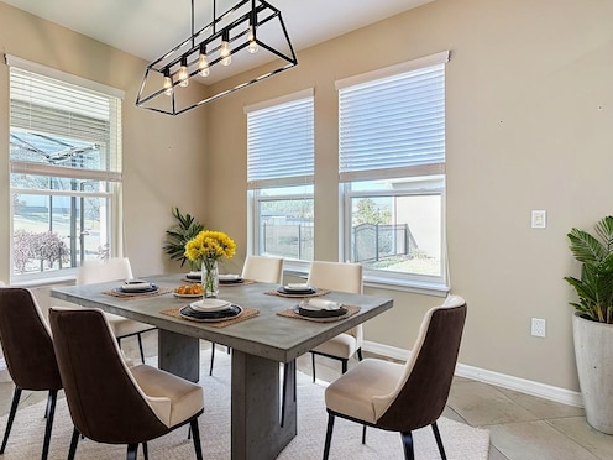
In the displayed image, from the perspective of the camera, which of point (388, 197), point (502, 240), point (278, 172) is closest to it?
point (502, 240)

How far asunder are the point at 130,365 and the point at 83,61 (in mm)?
3066

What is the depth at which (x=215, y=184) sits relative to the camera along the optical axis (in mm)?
4605

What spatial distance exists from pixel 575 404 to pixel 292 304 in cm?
201

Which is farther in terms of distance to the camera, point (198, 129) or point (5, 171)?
point (198, 129)

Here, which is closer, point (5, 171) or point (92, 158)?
point (5, 171)

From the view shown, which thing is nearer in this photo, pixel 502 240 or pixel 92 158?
pixel 502 240

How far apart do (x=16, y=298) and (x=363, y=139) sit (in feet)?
9.27

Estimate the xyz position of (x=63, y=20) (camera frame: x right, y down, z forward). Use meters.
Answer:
(-2.15, -1.86, 3.10)

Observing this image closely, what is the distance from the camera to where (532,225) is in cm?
273

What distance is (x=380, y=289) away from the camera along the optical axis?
11.1ft

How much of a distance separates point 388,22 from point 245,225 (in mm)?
2494

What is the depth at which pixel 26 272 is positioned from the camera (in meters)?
3.11

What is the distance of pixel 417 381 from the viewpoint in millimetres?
1462

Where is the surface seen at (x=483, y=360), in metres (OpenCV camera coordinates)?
(1.31, 0.97, 2.94)

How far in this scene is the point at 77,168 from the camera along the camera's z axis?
3377 millimetres

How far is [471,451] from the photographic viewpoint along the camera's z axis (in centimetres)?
205

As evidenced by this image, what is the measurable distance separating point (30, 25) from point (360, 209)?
10.9ft

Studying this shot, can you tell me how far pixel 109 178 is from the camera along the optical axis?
11.9ft

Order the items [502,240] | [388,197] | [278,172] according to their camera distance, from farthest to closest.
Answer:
[278,172]
[388,197]
[502,240]

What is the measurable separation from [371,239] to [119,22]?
9.82 ft

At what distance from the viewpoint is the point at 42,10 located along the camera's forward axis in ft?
9.65

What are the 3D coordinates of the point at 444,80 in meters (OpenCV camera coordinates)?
(1.09, -1.19, 3.03)
